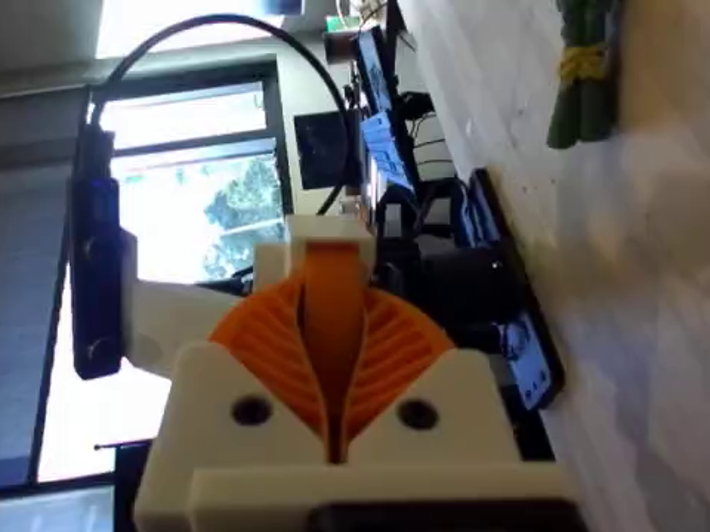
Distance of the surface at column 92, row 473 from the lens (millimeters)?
Approximately 1999 mm.

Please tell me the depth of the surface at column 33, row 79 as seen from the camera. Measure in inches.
Approximately 114.2 in.

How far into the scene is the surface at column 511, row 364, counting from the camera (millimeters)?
Approximately 464 mm.

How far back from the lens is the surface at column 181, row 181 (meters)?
Approximately 2.928 m.

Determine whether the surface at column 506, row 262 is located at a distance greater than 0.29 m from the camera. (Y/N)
Y.

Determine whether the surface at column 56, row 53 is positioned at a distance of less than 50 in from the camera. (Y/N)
N.

